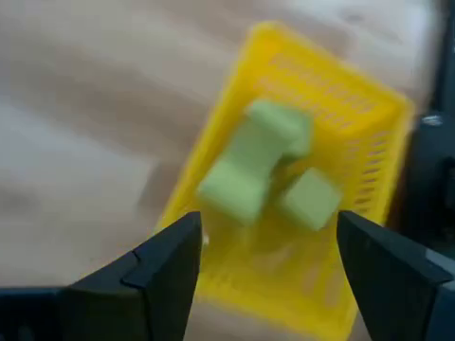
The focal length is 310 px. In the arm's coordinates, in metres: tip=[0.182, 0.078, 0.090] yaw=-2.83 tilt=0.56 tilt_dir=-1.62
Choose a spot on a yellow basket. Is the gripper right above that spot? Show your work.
Yellow basket: at (362, 113)
Going straight down, the gripper lands at: (242, 221)
Offset right in the image: about 0.090 m
Offset up in the image: about 0.075 m
Image right, in the arm's axes = (cos(yaw), sin(yaw)) = (cos(-2.83), sin(-2.83)) = (-0.952, -0.307)
Image up, in the arm's axes = (-sin(yaw), cos(yaw)) = (0.307, -0.952)
Move = offset right * image right + offset up * image up = 0.090 * (-0.952, -0.307) + 0.075 * (0.307, -0.952) = (-0.063, -0.099) m
New position = tip + move = (0.182, 0.078) + (-0.063, -0.099) = (0.119, -0.021) m
Length of the move = sqrt((-0.063)^2 + (-0.099)^2) = 0.117 m
Lined up (within 0.02 m)? 0.117 >= 0.02, so no
